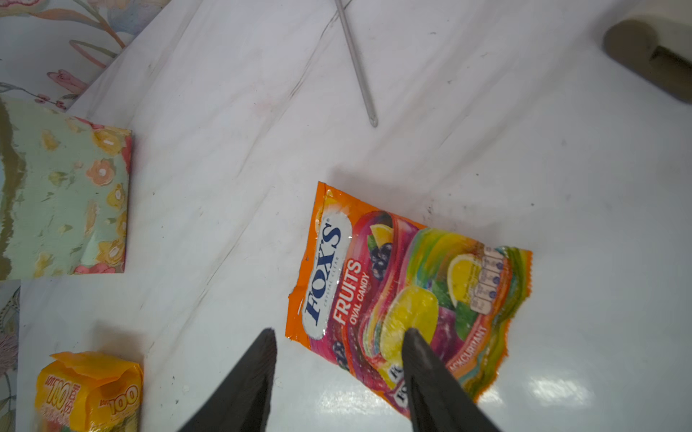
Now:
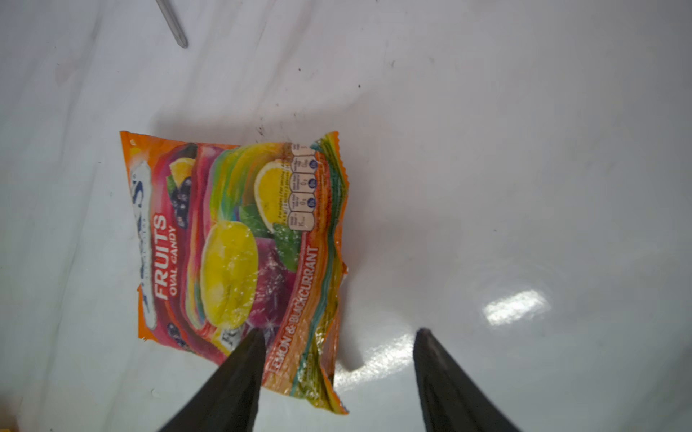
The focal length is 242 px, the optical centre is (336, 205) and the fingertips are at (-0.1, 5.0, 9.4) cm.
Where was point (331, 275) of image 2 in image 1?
[488, 351]
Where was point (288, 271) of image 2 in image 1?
[459, 338]
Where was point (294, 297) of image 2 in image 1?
[455, 359]
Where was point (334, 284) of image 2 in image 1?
[487, 358]
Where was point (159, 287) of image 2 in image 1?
[338, 312]
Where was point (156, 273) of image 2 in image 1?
[339, 301]
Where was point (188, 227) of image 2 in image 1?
[383, 280]
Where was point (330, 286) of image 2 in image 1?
[483, 358]
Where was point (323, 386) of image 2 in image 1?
out of view
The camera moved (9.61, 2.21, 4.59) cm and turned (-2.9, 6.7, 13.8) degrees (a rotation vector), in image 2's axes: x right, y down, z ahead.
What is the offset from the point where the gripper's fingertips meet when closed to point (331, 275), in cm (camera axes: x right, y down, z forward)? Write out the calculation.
Same point in image 1: (488, 351)
Lens distortion: small
Without the rotation = (488, 351) rotated by (2.9, -6.7, -13.8) degrees = (474, 293)
Shift in x = 474 - 331 = 143 px
Pixels from centre = 474 - 336 = 138 px
Depth = (focal length * move right - pixels from centre * move ahead) / shift = (242 * 9.61 - 138 * 4.59) / 143 = (2325.62 - 633.42) / 143 = 1692.2 / 143 = 11.8 cm
Right of the camera: about -0.2 cm
Down from the camera: about 3.2 cm
Offset = (right, down, depth) - fingertips = (-0.2, 3.2, 11.8) - (-0.1, 5.0, 9.4) = (-0.1, -1.8, 2.4) cm
Between the fingers? no
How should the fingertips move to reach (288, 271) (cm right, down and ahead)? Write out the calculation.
Same point in image 1: (459, 338)
Lens distortion: small
Without the rotation = (459, 338) rotated by (2.9, -6.7, -13.8) degrees = (447, 289)
Shift in x = 447 - 288 = 159 px
Pixels from centre = 447 - 336 = 111 px
Depth = (focal length * move right - pixels from centre * move ahead) / shift = (242 * 9.61 - 111 * 4.59) / 159 = (2325.62 - 509.49) / 159 = 1816.13 / 159 = 11.4 cm
Right of the camera: about -2.3 cm
Down from the camera: about 2.9 cm
Offset = (right, down, depth) - fingertips = (-2.3, 2.9, 11.4) - (-0.1, 5.0, 9.4) = (-2.2, -2.1, 2.0) cm
Between the fingers? no
